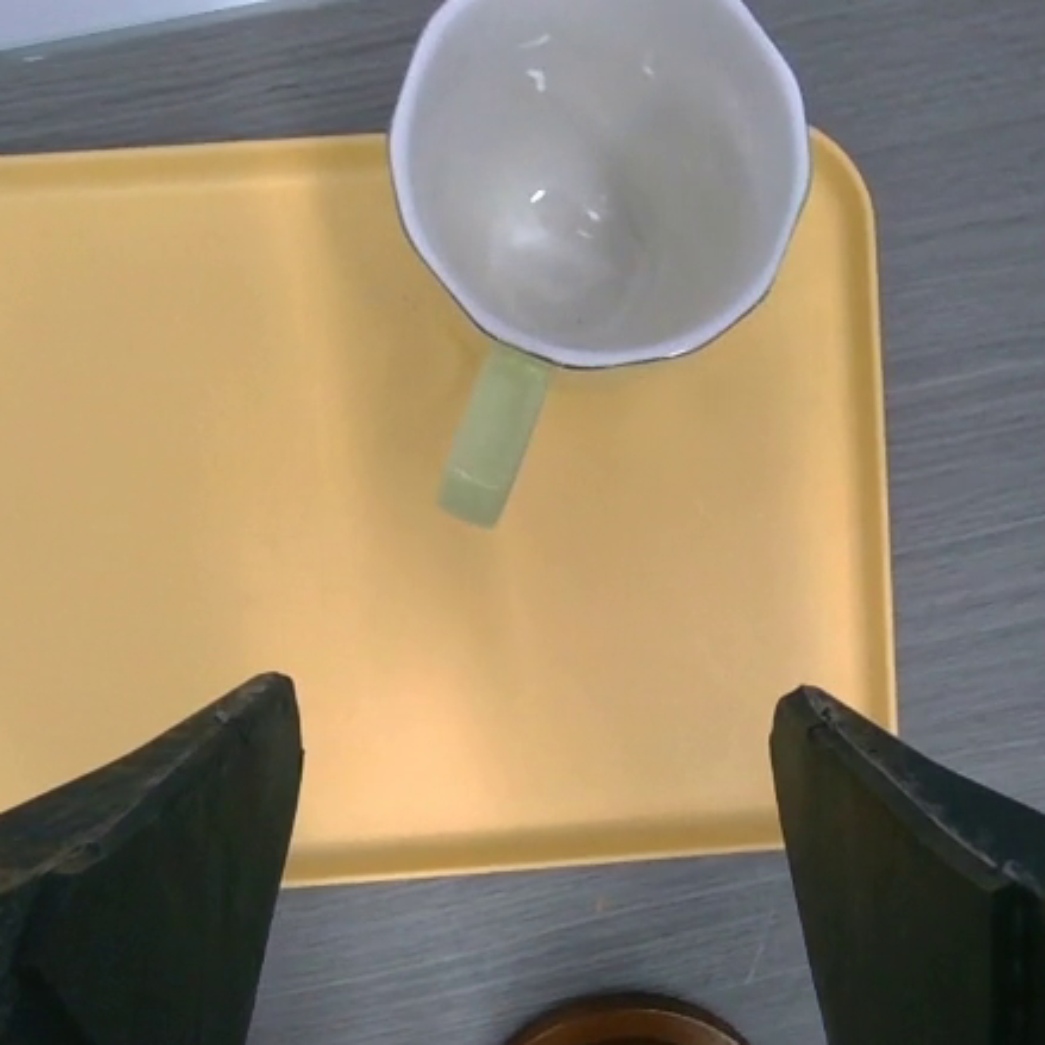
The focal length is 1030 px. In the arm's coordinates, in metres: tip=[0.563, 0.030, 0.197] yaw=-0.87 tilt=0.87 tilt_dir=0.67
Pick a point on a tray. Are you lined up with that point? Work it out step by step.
Tray: at (153, 477)
Going straight down, the gripper lands at: (517, 642)
Error right in the picture ~ -0.109 m
Error up in the picture ~ 0.050 m
Picture right, in the arm's axes = (cos(yaw), sin(yaw)) = (cos(-0.87), sin(-0.87)) = (0.645, -0.764)
Picture up, in the arm's axes = (-sin(yaw), cos(yaw)) = (0.764, 0.645)
Move = error right * picture right + error up * picture up = -0.109 * (0.645, -0.764) + 0.050 * (0.764, 0.645) = (-0.032, 0.116) m
New position = tip + move = (0.563, 0.030) + (-0.032, 0.116) = (0.531, 0.146) m
Length of the move = sqrt((-0.032)**2 + 0.116**2) = 0.120 m
Lined up (within 0.02 m)? 0.120 >= 0.02, so no
